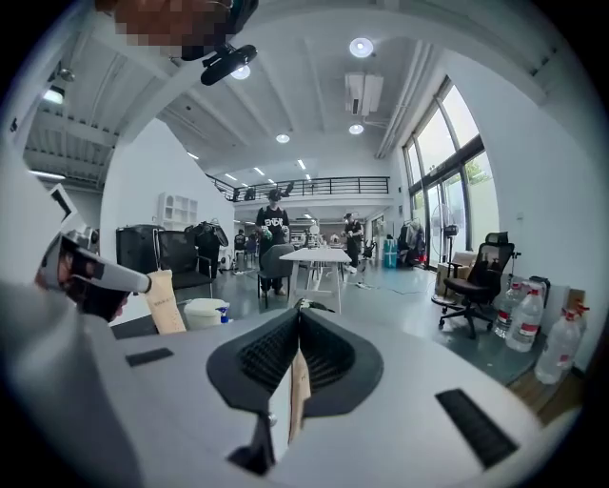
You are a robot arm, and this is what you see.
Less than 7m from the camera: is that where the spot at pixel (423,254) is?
Yep.

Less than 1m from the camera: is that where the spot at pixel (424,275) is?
Nope.

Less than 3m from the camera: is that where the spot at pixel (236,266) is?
Nope.

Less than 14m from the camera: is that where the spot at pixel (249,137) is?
Yep.

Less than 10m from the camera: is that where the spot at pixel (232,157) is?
Yep.

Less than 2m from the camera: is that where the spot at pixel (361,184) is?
Nope.

